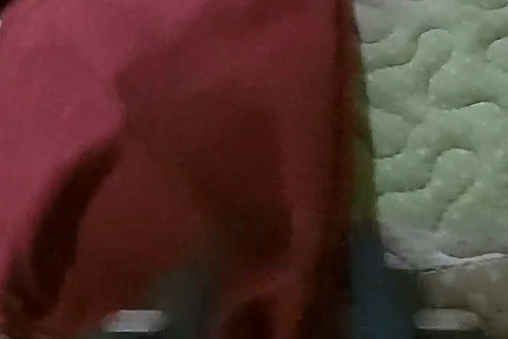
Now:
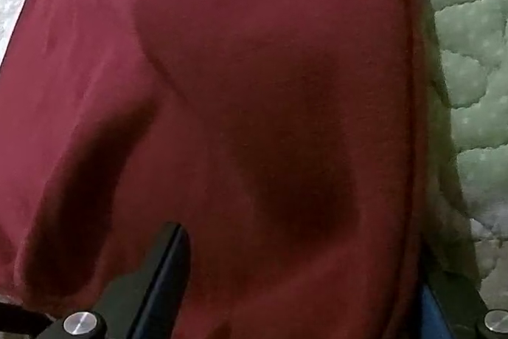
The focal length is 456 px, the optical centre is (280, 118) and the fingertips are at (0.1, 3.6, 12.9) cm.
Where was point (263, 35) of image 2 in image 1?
[219, 97]
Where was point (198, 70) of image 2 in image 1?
[158, 119]
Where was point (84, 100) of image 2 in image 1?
[51, 140]
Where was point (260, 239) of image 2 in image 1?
[212, 272]
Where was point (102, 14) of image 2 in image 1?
[69, 58]
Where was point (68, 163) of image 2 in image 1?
[36, 199]
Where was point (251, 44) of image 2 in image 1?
[205, 98]
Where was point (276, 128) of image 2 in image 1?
[225, 173]
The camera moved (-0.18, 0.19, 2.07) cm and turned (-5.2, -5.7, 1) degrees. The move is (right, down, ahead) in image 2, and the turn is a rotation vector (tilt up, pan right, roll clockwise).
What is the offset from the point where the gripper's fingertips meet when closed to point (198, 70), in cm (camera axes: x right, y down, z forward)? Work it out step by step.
In image 1: (158, 119)
Lens distortion: too large to triangulate
Depth ≈ 14.7 cm
Right of the camera = (x − centre x) × depth ÷ focal length = (198 − 280) × 14.7 ÷ 456 = -2.6 cm
Down from the camera = (y − centre y) × depth ÷ focal length = (70 − 118) × 14.7 ÷ 456 = -1.5 cm
Offset = (right, down, depth) − fingertips = (-2.6, -1.5, 14.7) − (0.1, 3.6, 12.9) = (-2.7, -5.1, 1.8) cm
If I closed now, would that point be between the fingertips? no
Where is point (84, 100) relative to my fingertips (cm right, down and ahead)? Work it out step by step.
In image 1: (51, 140)
Lens distortion: too large to triangulate
Depth ≈ 21.3 cm
Right of the camera ≈ -9.8 cm
Down from the camera ≈ -0.9 cm
Offset = (right, down, depth) − fingertips = (-9.8, -0.9, 21.3) − (0.1, 3.6, 12.9) = (-9.9, -4.5, 8.4) cm
If I closed now, would that point be between the fingertips? no
